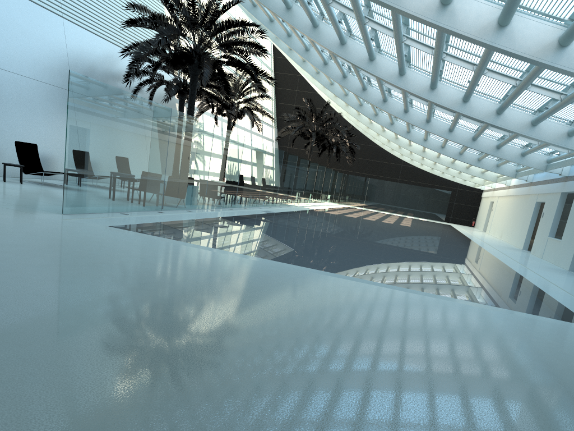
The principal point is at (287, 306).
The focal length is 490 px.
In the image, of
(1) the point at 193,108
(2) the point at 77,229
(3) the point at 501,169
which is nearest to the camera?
(2) the point at 77,229

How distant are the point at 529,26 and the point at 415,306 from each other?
4.81 m

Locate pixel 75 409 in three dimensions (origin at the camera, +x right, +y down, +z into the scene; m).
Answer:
(-1.15, 0.56, 2.66)

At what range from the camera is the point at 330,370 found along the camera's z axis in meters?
3.86

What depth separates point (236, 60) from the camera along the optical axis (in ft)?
53.3

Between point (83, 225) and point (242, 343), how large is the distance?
595 centimetres

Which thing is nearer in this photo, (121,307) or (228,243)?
(121,307)

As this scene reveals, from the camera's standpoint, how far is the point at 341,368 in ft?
13.0

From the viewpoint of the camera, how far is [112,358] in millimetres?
3402

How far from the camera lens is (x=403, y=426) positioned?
312 centimetres

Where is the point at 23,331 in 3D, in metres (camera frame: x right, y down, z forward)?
(-1.94, 0.19, 3.59)

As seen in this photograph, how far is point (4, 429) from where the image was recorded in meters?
2.39

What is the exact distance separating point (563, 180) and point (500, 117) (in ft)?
24.4

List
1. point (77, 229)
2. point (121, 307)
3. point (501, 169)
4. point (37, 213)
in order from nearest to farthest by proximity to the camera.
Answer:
point (121, 307)
point (77, 229)
point (37, 213)
point (501, 169)

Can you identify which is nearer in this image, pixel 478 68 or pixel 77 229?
pixel 77 229

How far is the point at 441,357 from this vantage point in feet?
15.3

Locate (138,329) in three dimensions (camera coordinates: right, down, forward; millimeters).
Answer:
(-1226, 191, 4041)

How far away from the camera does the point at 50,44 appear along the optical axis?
17253 millimetres

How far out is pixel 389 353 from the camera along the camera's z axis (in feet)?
14.8

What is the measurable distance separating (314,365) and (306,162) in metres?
26.0

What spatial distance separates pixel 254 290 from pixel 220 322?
1509 millimetres

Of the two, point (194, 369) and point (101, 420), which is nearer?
point (101, 420)

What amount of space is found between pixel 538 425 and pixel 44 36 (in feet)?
64.8
